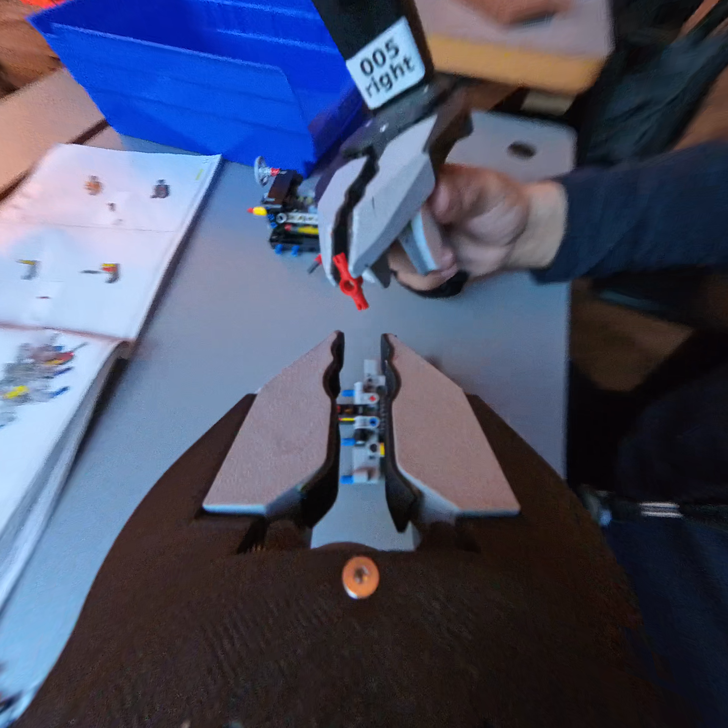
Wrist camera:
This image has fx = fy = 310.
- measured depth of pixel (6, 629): 6.4 in.
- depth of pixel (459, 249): 9.1 in.
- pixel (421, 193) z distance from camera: 5.2 in.
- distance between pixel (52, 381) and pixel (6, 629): 5.6 in.
